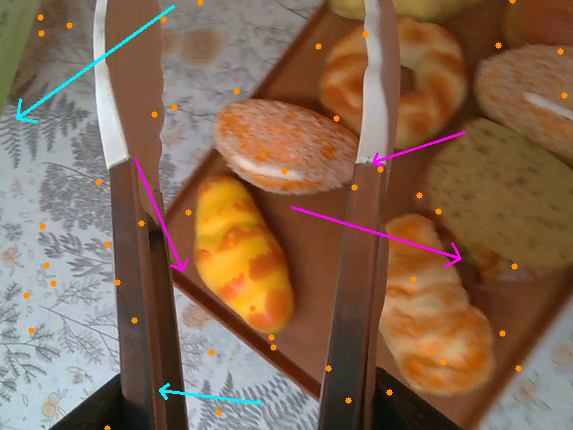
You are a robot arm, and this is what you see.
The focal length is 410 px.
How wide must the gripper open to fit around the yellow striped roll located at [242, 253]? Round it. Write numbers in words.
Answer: six centimetres
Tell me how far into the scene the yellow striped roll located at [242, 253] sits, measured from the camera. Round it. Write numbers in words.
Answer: twenty-eight centimetres
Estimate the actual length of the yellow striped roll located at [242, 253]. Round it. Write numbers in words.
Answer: twelve centimetres
